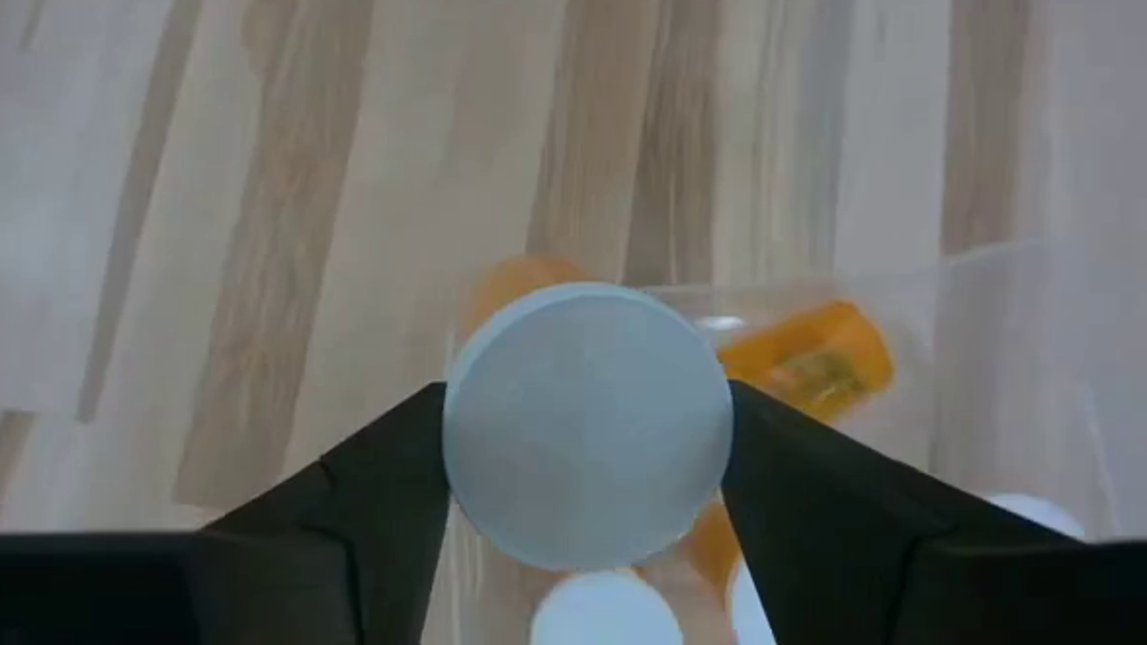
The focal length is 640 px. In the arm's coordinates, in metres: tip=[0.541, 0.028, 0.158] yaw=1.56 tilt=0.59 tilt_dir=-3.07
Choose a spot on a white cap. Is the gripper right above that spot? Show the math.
White cap: at (589, 419)
Where the gripper would land: (584, 403)
Gap right in the image ≈ 0.000 m
Gap up in the image ≈ -0.003 m
Image right, in the arm's axes = (cos(yaw), sin(yaw)) = (cos(1.56), sin(1.56)) = (0.011, 1.000)
Image up, in the arm's axes = (-sin(yaw), cos(yaw)) = (-1.000, 0.011)
Move = gap right × image right + gap up × image up = 0.000 × (0.011, 1.000) + (-0.003) × (-1.000, 0.011) = (0.003, 0.000) m
New position = tip + move = (0.541, 0.028) + (0.003, 0.000) = (0.544, 0.028) m
Length of the move = √(0.003² + 0.000²) = 0.003 m
Lined up (within 0.02 m)? 0.003 < 0.02, so yes
